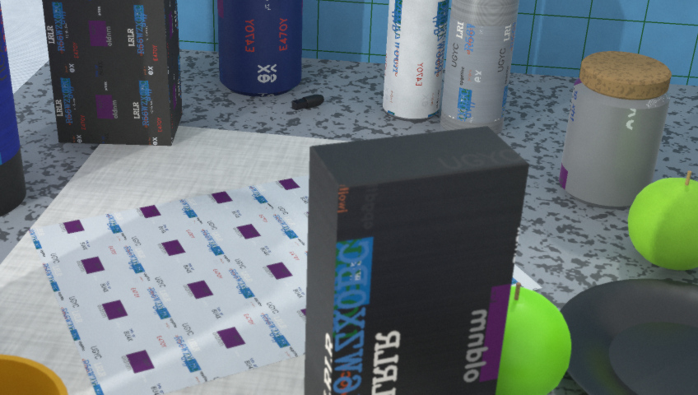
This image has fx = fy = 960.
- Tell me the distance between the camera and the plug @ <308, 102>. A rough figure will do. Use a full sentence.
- Looking through the camera, the plug @ <308, 102> is about 89 cm away.
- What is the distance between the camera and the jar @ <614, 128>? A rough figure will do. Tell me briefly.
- The depth of the jar @ <614, 128> is 71 cm.
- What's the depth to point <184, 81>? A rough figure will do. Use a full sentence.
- From where the picture was taken, point <184, 81> is about 95 cm away.
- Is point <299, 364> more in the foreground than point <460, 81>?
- yes
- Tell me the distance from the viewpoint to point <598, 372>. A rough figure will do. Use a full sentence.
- Seen from the camera, point <598, 372> lies at a depth of 55 cm.
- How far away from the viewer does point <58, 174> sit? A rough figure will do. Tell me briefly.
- The z-distance from the camera to point <58, 174> is 76 cm.
